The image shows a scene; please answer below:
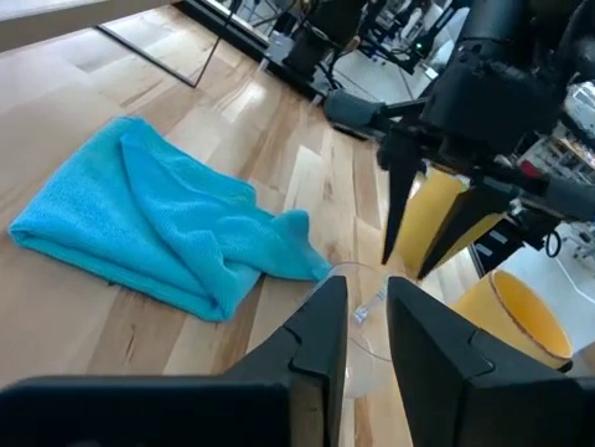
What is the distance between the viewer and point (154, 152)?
0.34 m

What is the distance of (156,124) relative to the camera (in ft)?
1.32

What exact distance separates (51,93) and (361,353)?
1.097ft

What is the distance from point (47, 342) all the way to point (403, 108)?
0.866 ft

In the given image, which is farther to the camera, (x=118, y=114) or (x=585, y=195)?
(x=118, y=114)

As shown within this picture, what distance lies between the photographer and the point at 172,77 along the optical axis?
0.49m

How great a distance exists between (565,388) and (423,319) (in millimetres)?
41

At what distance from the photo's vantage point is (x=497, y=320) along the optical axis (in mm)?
289

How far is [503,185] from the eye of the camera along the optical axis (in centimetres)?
25.6

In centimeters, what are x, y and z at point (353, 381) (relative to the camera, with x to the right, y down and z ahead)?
(4.2, 11.8, 29.6)

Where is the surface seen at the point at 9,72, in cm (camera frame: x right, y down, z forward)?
(-23.0, -12.1, 34.4)

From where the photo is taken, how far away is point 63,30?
16.3 cm

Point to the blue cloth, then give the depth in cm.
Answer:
[160, 242], 27.4 cm

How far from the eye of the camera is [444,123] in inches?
9.85

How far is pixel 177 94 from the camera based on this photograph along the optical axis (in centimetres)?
46.8

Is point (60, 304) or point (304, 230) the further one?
point (304, 230)

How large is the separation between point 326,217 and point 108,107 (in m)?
0.24

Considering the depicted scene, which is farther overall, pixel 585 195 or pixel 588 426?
pixel 585 195
